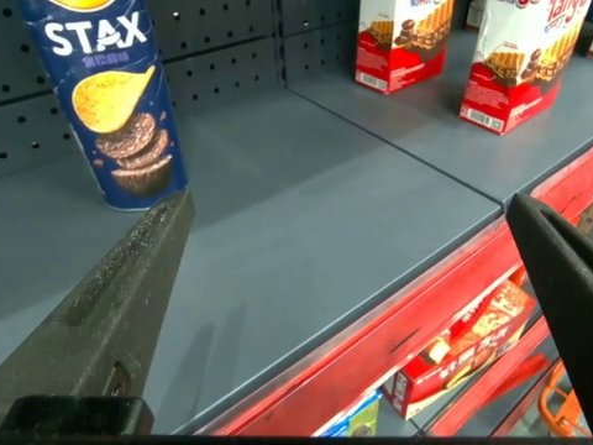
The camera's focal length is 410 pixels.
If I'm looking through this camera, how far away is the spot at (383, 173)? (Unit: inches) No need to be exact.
12 in
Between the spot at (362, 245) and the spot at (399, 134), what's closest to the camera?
the spot at (362, 245)
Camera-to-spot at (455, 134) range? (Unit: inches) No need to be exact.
14 in
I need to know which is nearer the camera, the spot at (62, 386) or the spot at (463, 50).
the spot at (62, 386)
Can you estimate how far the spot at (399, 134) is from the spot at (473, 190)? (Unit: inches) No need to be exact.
4 in
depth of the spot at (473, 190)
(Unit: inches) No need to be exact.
12 in
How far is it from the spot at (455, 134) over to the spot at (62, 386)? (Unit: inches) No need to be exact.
14 in
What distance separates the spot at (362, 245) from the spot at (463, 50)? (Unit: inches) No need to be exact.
15 in
